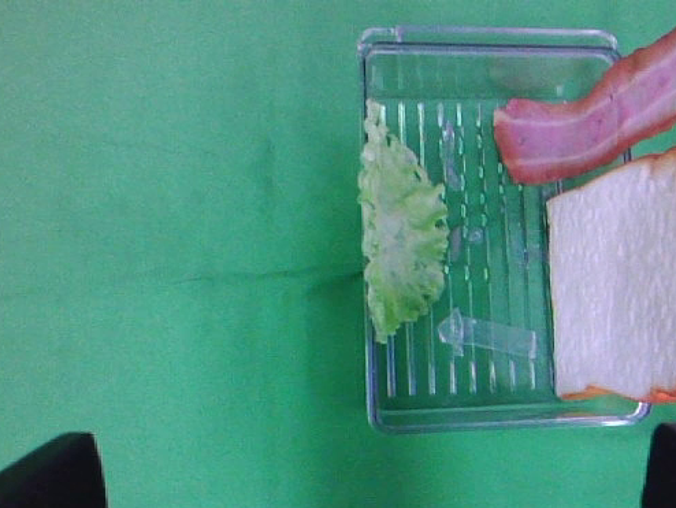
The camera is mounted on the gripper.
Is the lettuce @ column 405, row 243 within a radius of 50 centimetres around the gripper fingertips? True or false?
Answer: True.
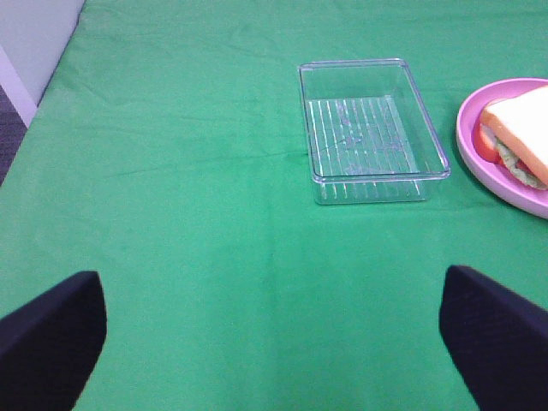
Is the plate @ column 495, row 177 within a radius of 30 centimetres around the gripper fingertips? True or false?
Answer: False.
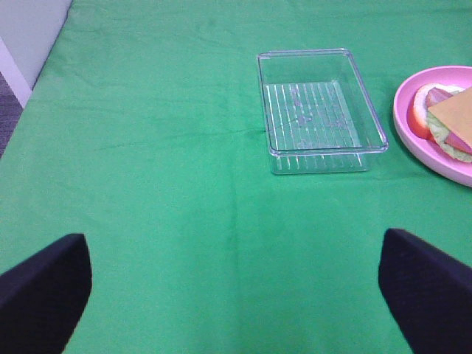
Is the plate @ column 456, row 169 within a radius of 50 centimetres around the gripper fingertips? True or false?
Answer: True.
